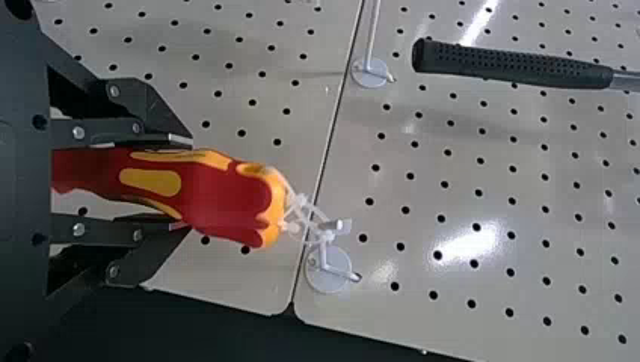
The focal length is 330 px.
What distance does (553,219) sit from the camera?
0.877 feet

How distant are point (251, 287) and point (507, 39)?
330 millimetres

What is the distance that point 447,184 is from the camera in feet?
0.886

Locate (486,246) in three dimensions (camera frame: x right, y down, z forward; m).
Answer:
(0.126, 0.052, 0.254)

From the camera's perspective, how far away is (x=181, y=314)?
0.751 ft

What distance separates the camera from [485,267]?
249mm

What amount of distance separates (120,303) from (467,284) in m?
0.251

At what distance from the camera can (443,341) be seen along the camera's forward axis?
23.0 centimetres

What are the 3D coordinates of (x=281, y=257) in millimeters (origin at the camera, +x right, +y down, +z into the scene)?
(-32, 56, 237)

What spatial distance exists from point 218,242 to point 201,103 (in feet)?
0.377

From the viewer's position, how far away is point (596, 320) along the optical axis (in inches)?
9.64

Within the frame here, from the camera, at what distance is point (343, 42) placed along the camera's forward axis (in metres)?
0.301

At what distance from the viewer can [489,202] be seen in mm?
266

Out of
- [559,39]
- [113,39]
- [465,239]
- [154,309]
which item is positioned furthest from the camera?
[559,39]

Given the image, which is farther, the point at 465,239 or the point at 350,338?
the point at 465,239

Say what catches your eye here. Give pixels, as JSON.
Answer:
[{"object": "white hook", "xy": [328, 260]}, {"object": "black hammer handle", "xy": [513, 64]}]

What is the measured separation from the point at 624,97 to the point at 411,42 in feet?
0.701

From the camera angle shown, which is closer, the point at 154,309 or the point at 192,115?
the point at 154,309
